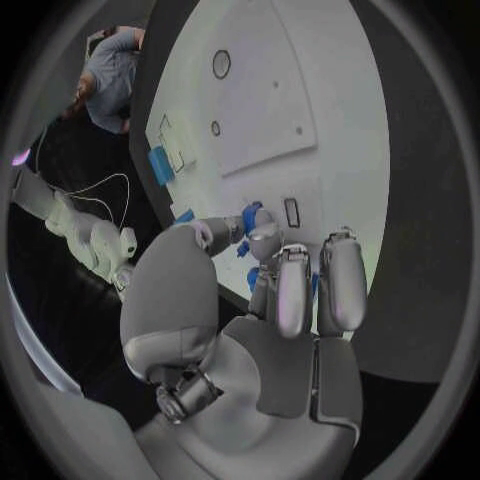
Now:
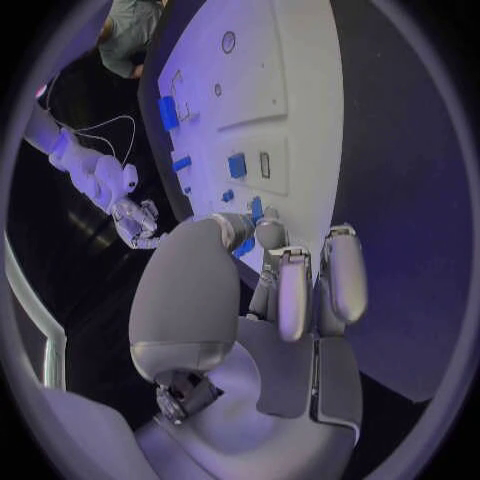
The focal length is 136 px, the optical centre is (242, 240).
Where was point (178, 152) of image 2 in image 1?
[178, 207]
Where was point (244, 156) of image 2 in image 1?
[262, 205]
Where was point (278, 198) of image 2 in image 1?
[310, 247]
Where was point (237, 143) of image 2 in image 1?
[250, 190]
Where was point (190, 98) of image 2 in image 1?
[183, 145]
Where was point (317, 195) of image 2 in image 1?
[359, 236]
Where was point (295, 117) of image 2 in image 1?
[326, 146]
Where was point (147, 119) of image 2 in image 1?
[141, 174]
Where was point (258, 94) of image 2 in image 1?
[273, 123]
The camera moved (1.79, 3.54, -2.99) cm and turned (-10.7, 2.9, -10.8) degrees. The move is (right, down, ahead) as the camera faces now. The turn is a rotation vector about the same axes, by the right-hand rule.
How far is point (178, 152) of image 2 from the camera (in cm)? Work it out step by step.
Match in image 1: (178, 207)
Lens distortion: too large to triangulate
Depth ≈ 28.6 cm
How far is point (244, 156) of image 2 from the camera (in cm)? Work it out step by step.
Match in image 1: (262, 205)
Lens distortion: too large to triangulate
Depth ≈ 15.6 cm
